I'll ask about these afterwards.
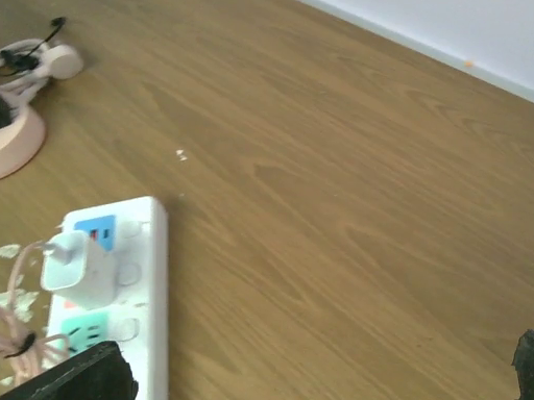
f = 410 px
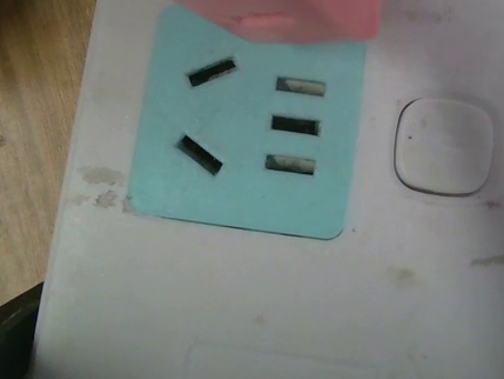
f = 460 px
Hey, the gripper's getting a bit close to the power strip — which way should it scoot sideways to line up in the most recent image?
right

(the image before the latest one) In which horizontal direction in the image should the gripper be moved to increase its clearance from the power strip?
right

